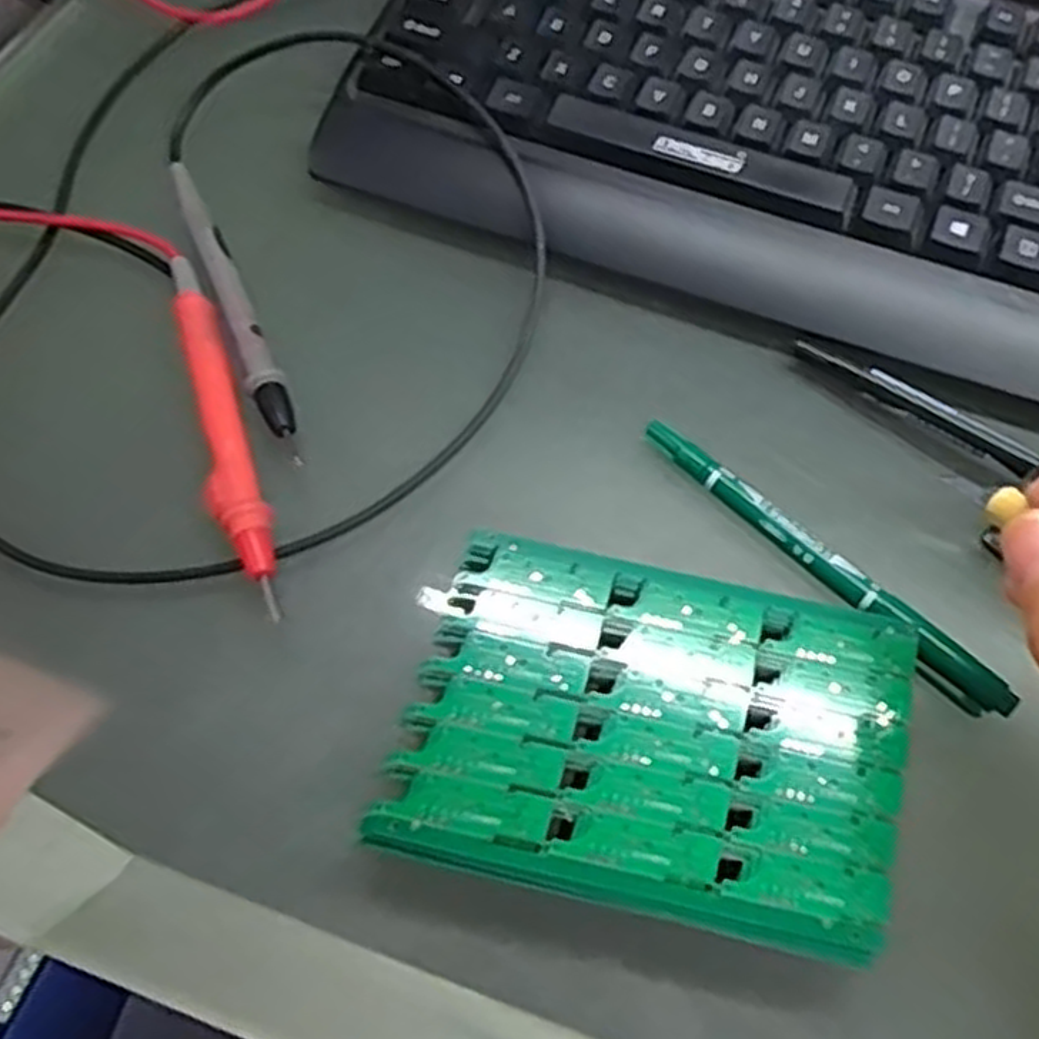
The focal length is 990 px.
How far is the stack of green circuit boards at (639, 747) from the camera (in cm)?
27.2
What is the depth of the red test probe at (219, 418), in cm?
31.0
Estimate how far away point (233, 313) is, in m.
0.333
